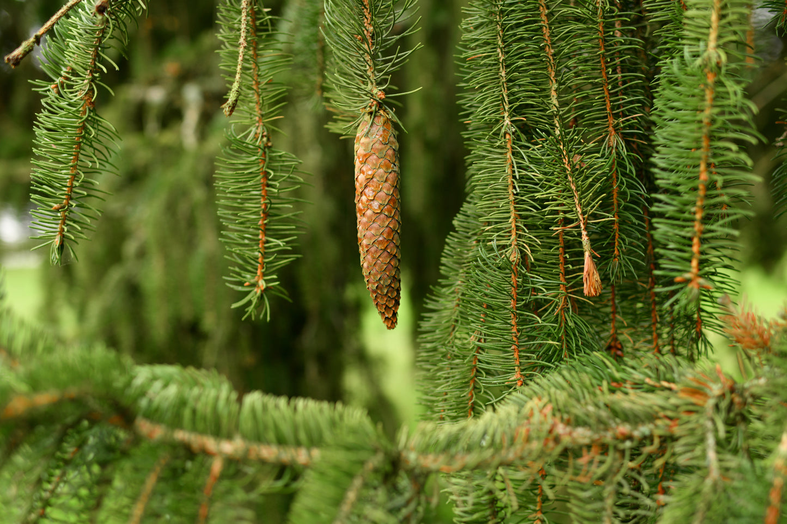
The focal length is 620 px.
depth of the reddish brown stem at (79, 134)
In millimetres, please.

353 millimetres.

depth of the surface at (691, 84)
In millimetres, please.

277 millimetres.

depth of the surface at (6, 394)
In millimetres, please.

280 millimetres.

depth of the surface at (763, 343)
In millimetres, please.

283 millimetres.

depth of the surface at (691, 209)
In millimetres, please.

275 millimetres.

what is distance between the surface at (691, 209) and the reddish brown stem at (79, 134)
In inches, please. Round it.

13 inches.

